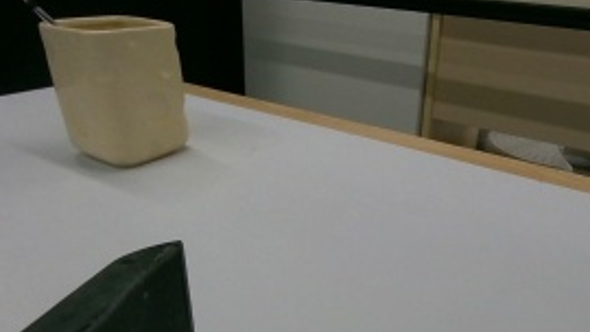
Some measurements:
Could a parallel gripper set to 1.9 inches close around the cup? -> nope
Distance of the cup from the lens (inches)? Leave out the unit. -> 14.0
